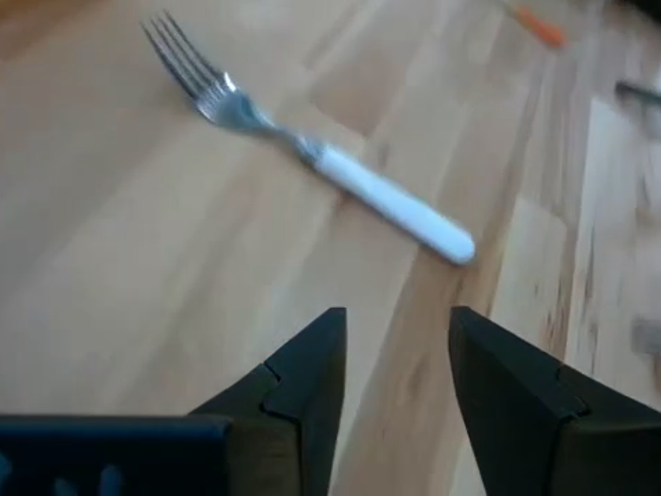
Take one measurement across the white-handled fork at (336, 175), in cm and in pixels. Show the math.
Physical size: about 17.5 cm
Edges: (146, 36), (459, 265)
Size in pixels = sqrt((459 - 146)^2 + (265 - 36)^2) = 388 px
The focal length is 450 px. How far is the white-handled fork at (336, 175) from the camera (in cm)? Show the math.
Distance from the camera = focal length * physical size / size in pixels = 450 * 17.5 / 388 = 20.3 cm
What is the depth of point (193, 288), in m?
0.160
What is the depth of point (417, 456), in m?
0.166
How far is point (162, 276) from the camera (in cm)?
15.8
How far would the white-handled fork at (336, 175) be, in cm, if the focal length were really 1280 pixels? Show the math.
Distance from the camera = focal length * physical size / size in pixels = 1280 * 17.5 / 388 = 57.7 cm
